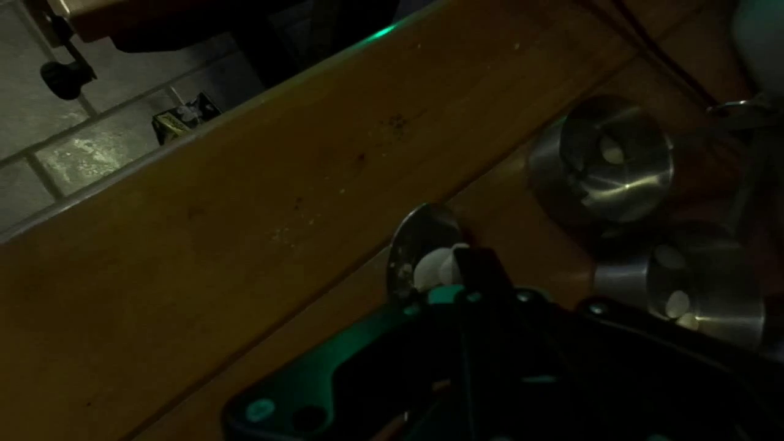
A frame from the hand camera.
(1) Distance of the silver bowl at (x=600, y=160) from the lens? Tell me briefly.
Solution: Roughly 23.6 cm from the viewpoint.
(2) Planning a pinch grasp: is the silver bowl at (x=600, y=160) narrower than the 10 cm finger gap? True or false?
Solution: true
